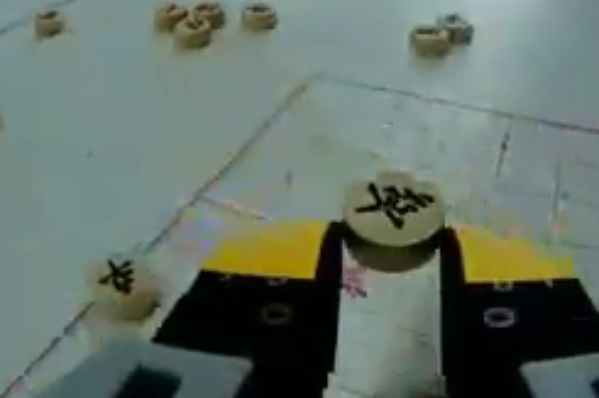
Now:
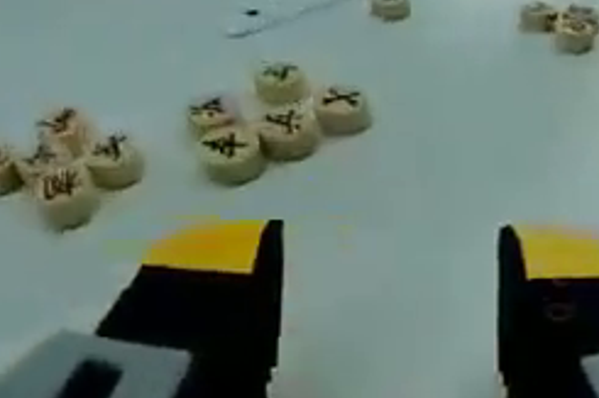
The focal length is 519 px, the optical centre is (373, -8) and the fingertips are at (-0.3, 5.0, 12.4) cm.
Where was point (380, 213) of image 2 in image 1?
out of view
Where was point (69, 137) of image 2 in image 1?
out of view
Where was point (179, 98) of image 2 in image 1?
out of view
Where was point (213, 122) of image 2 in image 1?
out of view
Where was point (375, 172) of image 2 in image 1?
out of view
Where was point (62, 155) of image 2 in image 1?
out of view
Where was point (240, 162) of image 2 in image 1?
out of view
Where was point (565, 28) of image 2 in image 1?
[185, 26]
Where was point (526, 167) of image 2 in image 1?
[119, 153]
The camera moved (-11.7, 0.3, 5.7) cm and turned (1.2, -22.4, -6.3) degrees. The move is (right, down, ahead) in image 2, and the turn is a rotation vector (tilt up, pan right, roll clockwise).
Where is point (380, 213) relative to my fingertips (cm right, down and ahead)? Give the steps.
Match in image 1: out of view, so can't triangulate
Depth by eye ≈ 18.6 cm
Right of the camera ≈ 0.3 cm
Down from the camera ≈ 8.5 cm
From the fingertips = (right, down, depth) − fingertips = (0.3, 8.5, 18.6) − (-0.3, 5.0, 12.4) = (0.6, 3.5, 6.2) cm
Would closing now pinch that exact spot? no
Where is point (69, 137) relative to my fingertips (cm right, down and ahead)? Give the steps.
Match in image 1: out of view, so can't triangulate
Depth by eye ≈ 20.3 cm
Right of the camera ≈ -14.0 cm
Down from the camera ≈ 6.7 cm
From the fingertips = (right, down, depth) − fingertips = (-14.0, 6.7, 20.3) − (-0.3, 5.0, 12.4) = (-13.7, 1.7, 7.9) cm
Would closing now pinch that exact spot? no
